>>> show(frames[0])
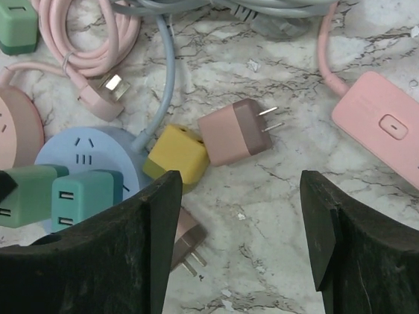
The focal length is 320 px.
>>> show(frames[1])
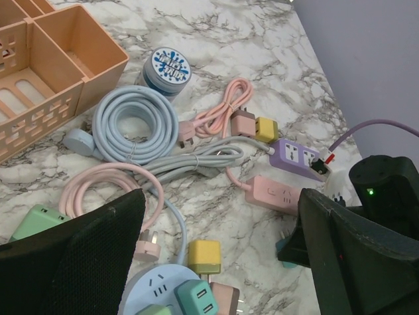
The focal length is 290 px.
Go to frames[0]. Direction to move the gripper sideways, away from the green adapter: right.
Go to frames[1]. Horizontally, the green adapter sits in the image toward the left.
